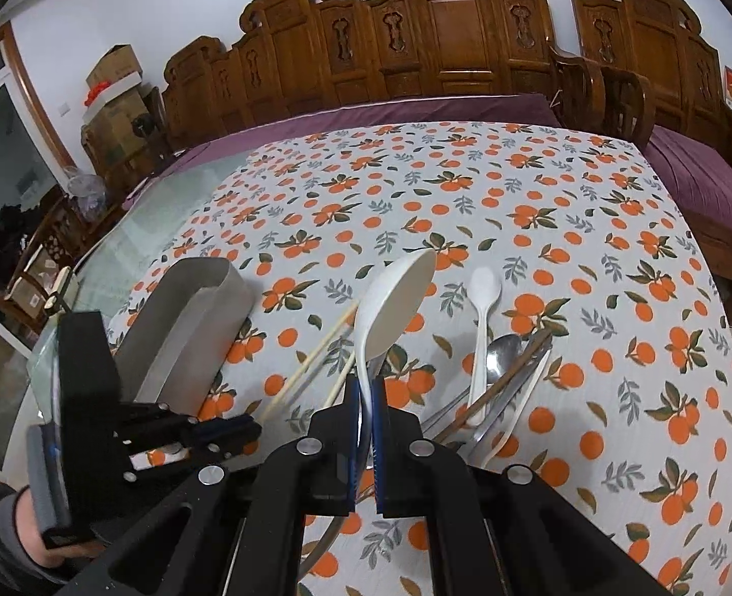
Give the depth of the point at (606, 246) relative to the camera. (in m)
0.262 m
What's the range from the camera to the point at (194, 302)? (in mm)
362 mm
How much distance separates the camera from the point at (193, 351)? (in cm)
25.2 cm
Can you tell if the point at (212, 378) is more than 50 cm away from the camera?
No
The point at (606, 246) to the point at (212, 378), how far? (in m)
0.433 m
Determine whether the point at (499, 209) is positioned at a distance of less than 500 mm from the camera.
Yes
